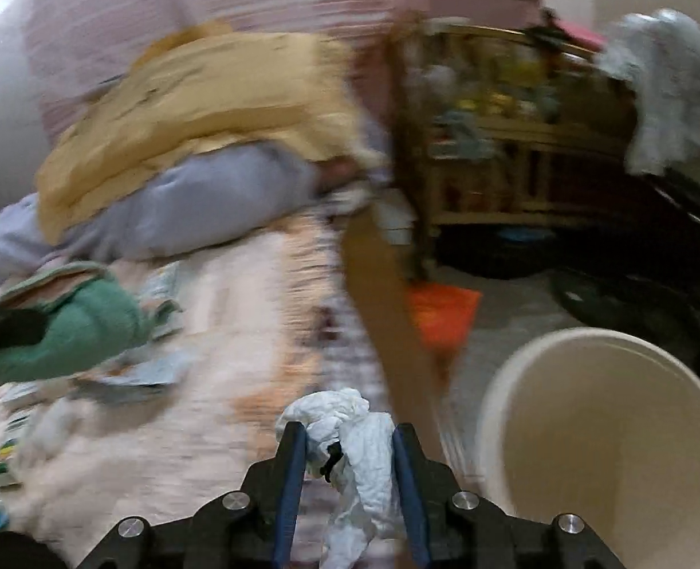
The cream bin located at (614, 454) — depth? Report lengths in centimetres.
Maybe 30.5 centimetres.
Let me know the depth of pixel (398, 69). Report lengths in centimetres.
Somewhere near 114.5 centimetres.
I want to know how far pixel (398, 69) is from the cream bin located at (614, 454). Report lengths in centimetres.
~131.8 centimetres
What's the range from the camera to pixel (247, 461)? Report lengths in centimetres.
21.1 centimetres, roughly.
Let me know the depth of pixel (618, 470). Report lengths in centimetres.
The depth is 29.8 centimetres.
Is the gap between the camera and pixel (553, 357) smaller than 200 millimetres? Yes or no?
No
